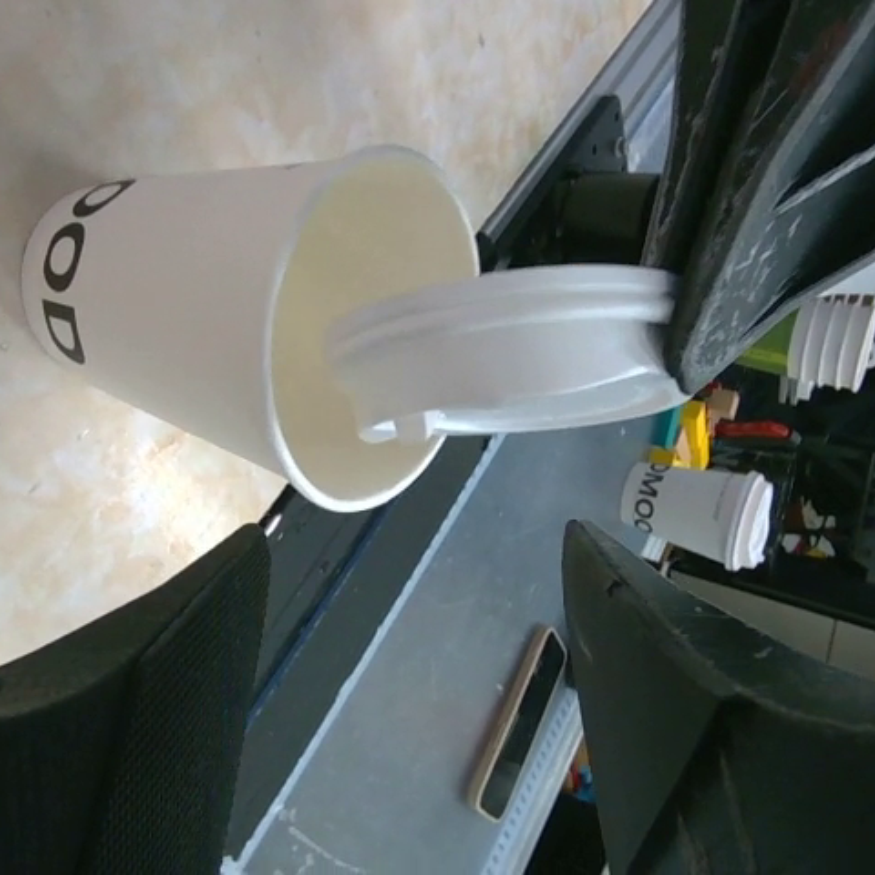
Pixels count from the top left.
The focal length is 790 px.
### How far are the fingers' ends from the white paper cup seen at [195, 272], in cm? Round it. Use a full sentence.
The Euclidean distance from the gripper fingertips to the white paper cup seen at [195, 272] is 8 centimetres.

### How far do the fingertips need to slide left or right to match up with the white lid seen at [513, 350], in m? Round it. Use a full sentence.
Relative to the jaws, the side-to-side position of the white lid seen at [513, 350] is 0.02 metres to the right.

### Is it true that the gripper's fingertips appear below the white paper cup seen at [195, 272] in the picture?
Yes.

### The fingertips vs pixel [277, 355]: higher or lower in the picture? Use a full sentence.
The fingertips are lower in the picture.

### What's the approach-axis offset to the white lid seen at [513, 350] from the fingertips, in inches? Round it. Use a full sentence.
The fingertips would draw level with the white lid seen at [513, 350] after a forward move of 1 inch.

